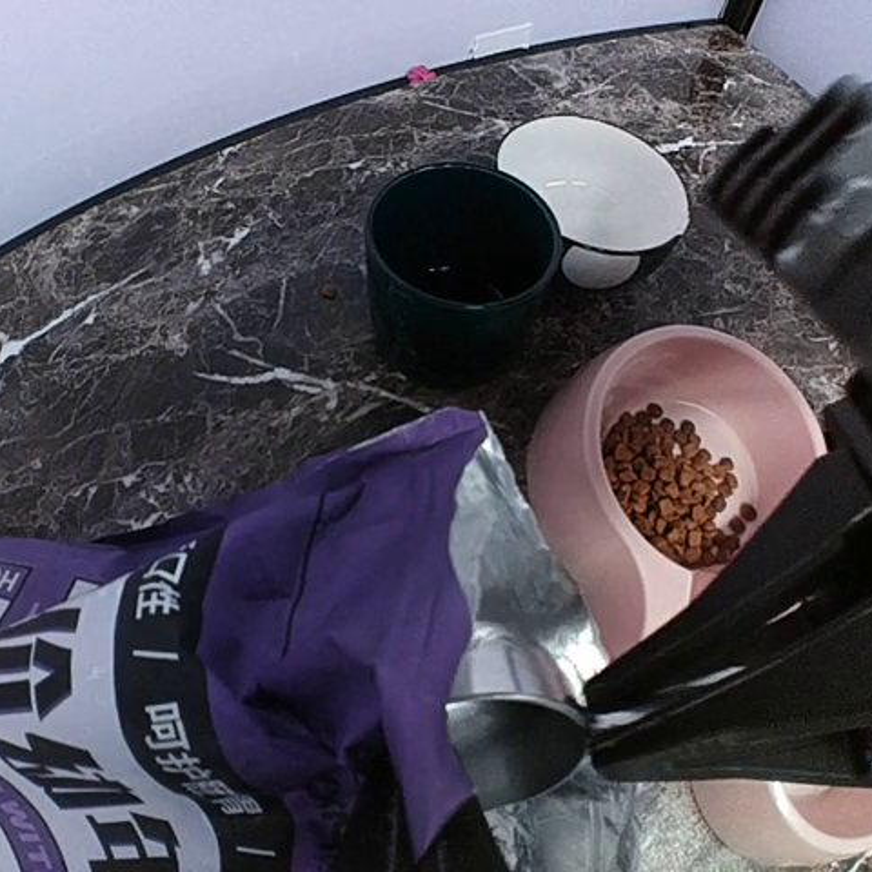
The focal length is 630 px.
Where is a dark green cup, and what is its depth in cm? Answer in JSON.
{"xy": [464, 244], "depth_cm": 32.0}
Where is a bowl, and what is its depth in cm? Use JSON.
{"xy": [618, 198], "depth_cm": 34.8}
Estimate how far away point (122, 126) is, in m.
0.37
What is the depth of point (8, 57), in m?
0.28
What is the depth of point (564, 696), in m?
0.13
